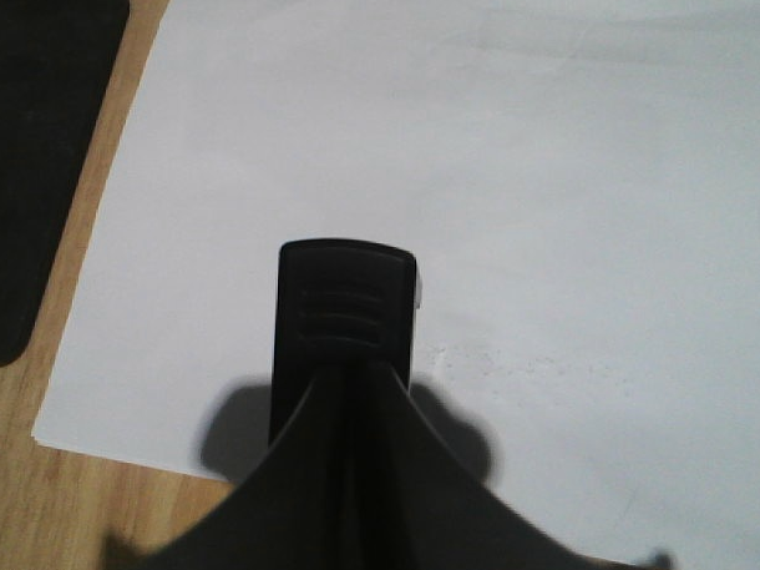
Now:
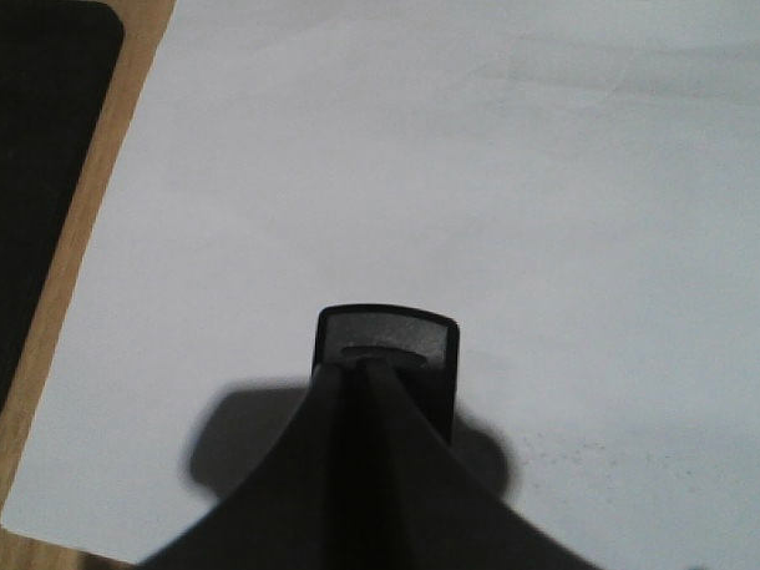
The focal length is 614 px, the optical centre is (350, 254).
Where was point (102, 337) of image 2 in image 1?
[117, 278]
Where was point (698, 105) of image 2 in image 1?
[642, 69]
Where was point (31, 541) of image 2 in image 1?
[59, 453]
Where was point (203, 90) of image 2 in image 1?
[203, 58]
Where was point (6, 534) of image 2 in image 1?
[36, 447]
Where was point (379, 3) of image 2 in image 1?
out of view
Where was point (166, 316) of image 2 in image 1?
[173, 259]
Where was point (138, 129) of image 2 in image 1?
[145, 94]
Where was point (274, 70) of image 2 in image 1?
[268, 40]
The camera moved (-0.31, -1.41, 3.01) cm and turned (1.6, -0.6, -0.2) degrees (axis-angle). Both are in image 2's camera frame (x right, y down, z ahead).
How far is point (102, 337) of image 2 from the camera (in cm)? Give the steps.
In image 1: (117, 278)
Lens distortion: small
With the camera's turn undone = (117, 278) rotated by (-1.6, 0.6, 0.2) degrees = (124, 294)
Shift in y = 294 - 337 = -43 px
Pixels from centre = 294 - 254 = 40 px
Depth = (focal length * move down - pixels from centre * move ahead) / shift = (614 * (-1.41) - 40 * 3.01) / (-43) = (-865.74 - 120.4) / (-43) = -986.14 / (-43) = 22.9 cm
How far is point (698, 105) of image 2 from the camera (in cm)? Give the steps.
In image 1: (642, 69)
Lens distortion: small
With the camera's turn undone = (642, 69) rotated by (-1.6, 0.6, 0.2) degrees = (648, 88)
Shift in x = 648 - 698 = -50 px
Pixels from centre = 648 - 350 = 298 px
Depth = (focal length * move right - pixels from centre * move ahead) / shift = (614 * (-0.31) - 298 * 3.01) / (-50) = (-190.34 - 896.98) / (-50) = -1087.32 / (-50) = 21.7 cm
